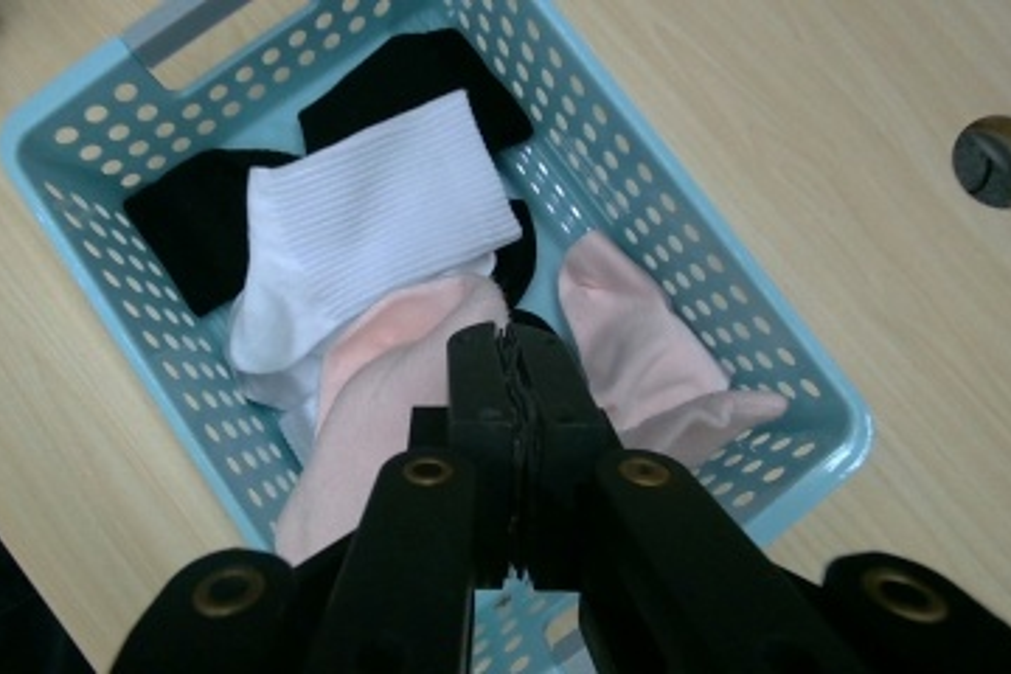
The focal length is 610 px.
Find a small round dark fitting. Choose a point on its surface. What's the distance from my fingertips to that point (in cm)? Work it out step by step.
Where the fingertips would meet: at (496, 372), depth ≈ 11.2 cm
Small round dark fitting: at (998, 158), depth ≈ 31.5 cm
Forward = object depth − fingertip depth = 31.5 − 11.2 = 20.3 cm
Right of the fingertips ≈ 27.7 cm
Down from the fingertips ≈ -9.9 cm
Total distance = √(forward² + right² + down²) = √(20.3² + 27.7² + (-9.9)²) = 35.7 cm
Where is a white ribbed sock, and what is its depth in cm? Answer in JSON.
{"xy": [372, 228], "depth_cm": 27.0}
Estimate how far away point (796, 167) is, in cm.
31.1
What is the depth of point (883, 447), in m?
0.298
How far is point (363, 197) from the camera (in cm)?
26.4
